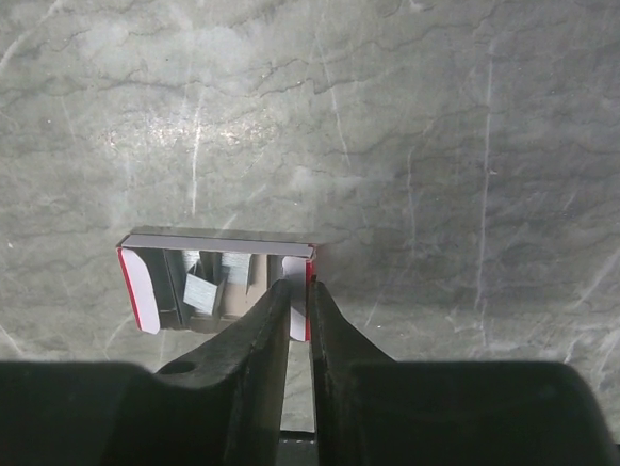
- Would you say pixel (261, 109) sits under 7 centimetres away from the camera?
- No.
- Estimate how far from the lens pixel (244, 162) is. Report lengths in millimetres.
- Roughly 133 millimetres.
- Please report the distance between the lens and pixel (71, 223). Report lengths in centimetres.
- About 15.2 centimetres from the camera.
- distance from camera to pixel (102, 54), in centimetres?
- Approximately 12.1 centimetres.
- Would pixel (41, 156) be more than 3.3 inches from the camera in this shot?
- Yes.
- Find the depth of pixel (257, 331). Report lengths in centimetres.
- Approximately 9.5 centimetres.
